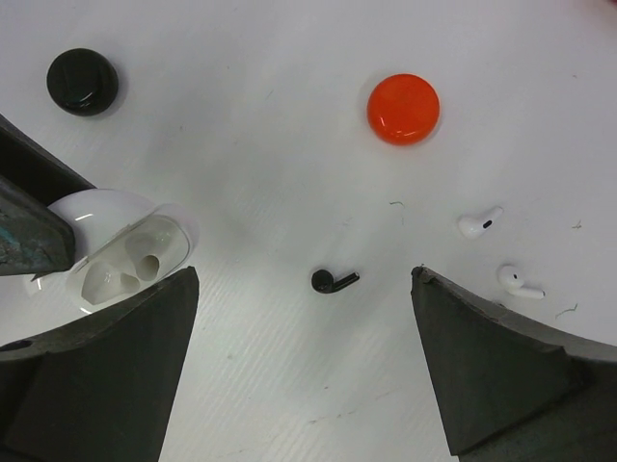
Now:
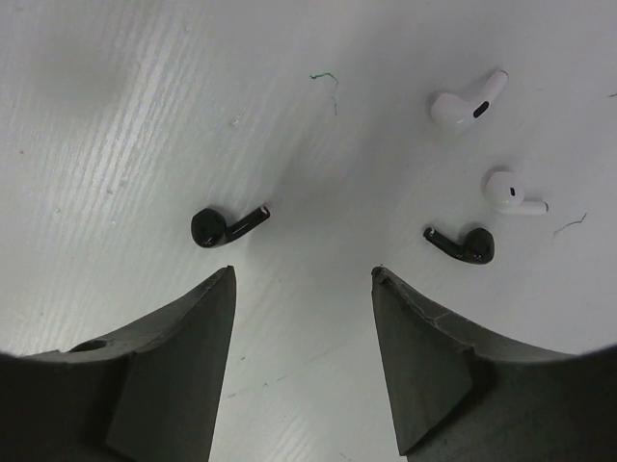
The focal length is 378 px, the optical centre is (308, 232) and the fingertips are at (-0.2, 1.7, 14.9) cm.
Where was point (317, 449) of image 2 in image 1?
out of view
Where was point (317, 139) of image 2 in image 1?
[391, 236]
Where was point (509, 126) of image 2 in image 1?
[509, 239]
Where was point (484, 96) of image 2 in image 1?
[489, 218]
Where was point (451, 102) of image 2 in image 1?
[470, 221]
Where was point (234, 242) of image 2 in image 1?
[335, 294]
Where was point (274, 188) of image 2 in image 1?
[364, 262]
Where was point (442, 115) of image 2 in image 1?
[464, 228]
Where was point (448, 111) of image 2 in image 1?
[468, 225]
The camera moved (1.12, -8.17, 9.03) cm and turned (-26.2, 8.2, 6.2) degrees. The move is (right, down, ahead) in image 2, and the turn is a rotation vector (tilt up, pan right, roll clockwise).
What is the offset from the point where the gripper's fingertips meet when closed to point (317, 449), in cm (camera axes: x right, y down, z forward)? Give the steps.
Match in image 1: out of view, so can't triangulate
Depth by eye ≈ 21.7 cm
Right of the camera = (x − centre x) × depth / focal length = (317 − 308) × 21.7 / 378 = 0.5 cm
Down from the camera = (y − centre y) × depth / focal length = (449 − 232) × 21.7 / 378 = 12.5 cm
From the fingertips = (right, down, depth) − fingertips = (0.5, 12.5, 21.7) − (-0.2, 1.7, 14.9) = (0.7, 10.8, 6.8) cm
Between the fingers? no
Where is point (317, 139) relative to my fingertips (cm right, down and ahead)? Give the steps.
Match in image 1: (391, 236)
Lens distortion: small
Corrected for the turn = (391, 236) rotated by (26.2, -8.2, -6.2) degrees = (331, 46)
Shift in y = 46 − 139 = -93 px
Pixels from centre = 46 − 232 = -186 px
Depth = (focal length × move down − pixels from centre × move ahead) / shift = (378 × (-8.17) − (-186) × 9.03) / (-93) = (-3088.26 − (-1679.58)) / (-93) = -1408.68 / (-93) = 15.1 cm
Right of the camera = (x − centre x) × depth / focal length = (317 − 308) × 15.1 / 378 = 0.4 cm
Down from the camera = (y − centre y) × depth / focal length = (139 − 232) × 15.1 / 378 = -3.7 cm
From the fingertips = (right, down, depth) − fingertips = (0.4, -3.7, 15.1) − (-0.2, 1.7, 14.9) = (0.6, -5.4, 0.2) cm
Between the fingers? no
